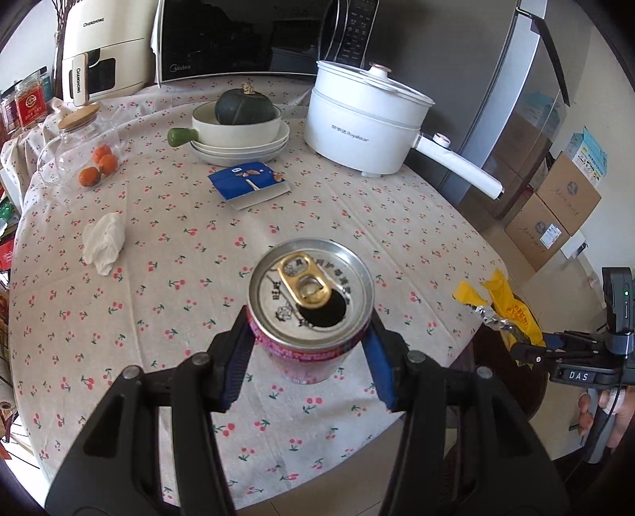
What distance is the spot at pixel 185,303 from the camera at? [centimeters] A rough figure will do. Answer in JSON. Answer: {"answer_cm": 22}
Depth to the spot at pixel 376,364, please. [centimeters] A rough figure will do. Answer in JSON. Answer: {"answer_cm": 8}
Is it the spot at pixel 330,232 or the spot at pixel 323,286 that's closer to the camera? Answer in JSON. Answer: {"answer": "spot at pixel 323,286"}
